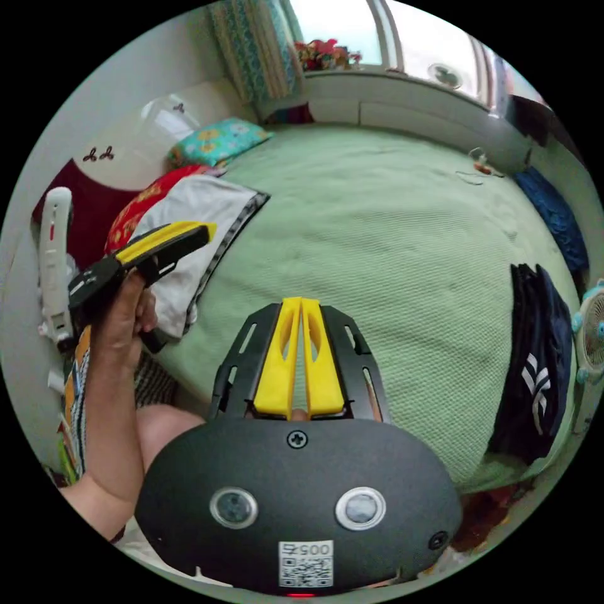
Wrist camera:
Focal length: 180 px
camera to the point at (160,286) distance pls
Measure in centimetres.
33.2
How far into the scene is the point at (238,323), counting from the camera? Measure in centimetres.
32.9
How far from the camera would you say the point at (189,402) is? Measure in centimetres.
80.0
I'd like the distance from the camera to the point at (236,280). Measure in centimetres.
38.1
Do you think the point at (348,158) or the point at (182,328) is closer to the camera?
point at (182,328)
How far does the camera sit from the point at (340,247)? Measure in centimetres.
37.3
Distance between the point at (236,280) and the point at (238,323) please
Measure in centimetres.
10.9
